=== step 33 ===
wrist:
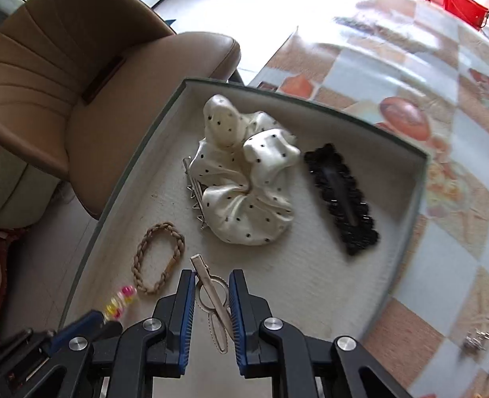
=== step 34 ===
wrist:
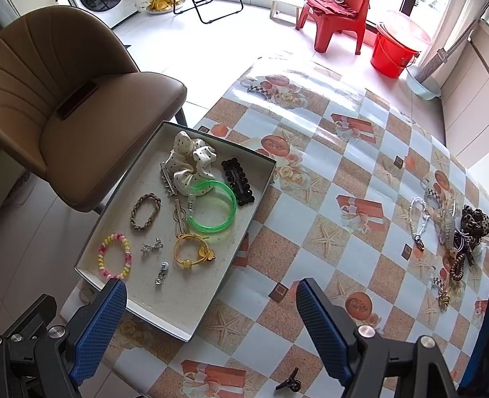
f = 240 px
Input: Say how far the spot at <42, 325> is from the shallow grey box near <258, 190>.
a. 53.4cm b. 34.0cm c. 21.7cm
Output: b. 34.0cm
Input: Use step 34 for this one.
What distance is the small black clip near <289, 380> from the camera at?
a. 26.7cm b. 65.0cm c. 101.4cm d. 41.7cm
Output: a. 26.7cm
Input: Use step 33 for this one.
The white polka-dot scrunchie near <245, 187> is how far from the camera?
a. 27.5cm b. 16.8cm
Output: b. 16.8cm
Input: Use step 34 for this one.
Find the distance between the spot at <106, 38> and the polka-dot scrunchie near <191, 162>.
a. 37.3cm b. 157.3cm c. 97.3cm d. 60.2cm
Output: d. 60.2cm
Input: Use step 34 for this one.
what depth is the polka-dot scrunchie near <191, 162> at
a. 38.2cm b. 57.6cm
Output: a. 38.2cm
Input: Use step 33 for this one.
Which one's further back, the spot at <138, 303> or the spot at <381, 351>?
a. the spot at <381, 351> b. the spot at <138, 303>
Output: b. the spot at <138, 303>
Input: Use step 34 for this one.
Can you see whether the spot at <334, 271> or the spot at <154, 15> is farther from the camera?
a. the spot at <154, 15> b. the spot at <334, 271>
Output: a. the spot at <154, 15>
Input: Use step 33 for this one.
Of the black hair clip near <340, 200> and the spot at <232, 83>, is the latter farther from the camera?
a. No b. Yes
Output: b. Yes
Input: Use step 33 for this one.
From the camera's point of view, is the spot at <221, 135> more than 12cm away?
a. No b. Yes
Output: b. Yes
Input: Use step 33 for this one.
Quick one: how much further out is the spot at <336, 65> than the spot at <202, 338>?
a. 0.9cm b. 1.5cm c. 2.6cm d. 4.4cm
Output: d. 4.4cm
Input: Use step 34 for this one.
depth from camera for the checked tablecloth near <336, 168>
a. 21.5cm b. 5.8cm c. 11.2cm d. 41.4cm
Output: d. 41.4cm
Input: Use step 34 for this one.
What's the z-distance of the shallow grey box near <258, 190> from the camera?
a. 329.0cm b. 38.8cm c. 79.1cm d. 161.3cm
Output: b. 38.8cm
